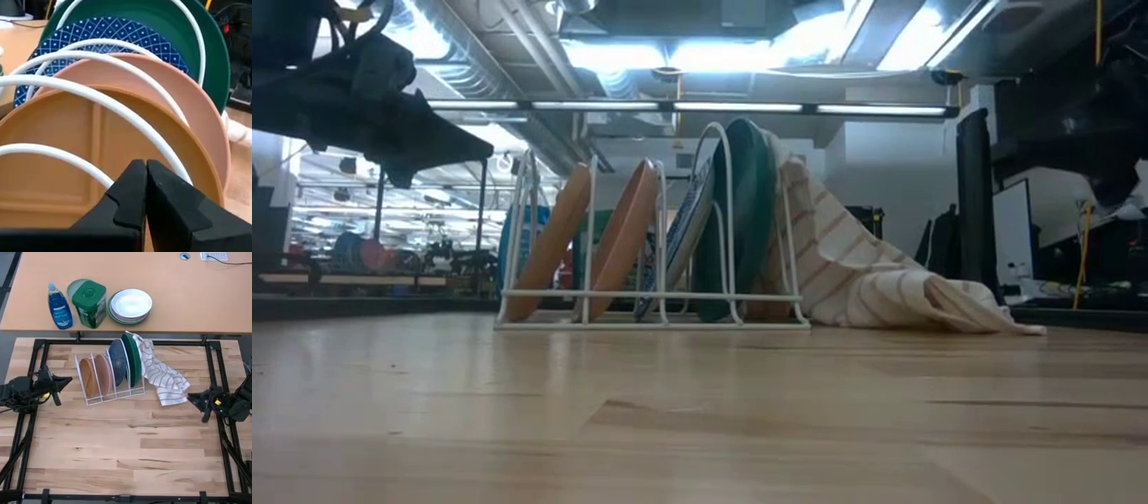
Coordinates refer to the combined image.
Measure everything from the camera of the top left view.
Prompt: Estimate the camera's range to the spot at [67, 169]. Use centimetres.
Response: About 15.1cm.

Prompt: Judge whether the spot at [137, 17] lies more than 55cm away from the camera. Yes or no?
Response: No

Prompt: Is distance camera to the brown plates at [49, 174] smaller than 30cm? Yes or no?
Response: Yes

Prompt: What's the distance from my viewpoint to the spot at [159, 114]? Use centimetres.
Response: 14.9cm from the camera.

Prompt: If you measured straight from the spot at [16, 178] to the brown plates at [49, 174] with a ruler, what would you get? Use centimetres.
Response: That's roughly 1.9cm.

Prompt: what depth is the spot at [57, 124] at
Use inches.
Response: That's 5.8in.

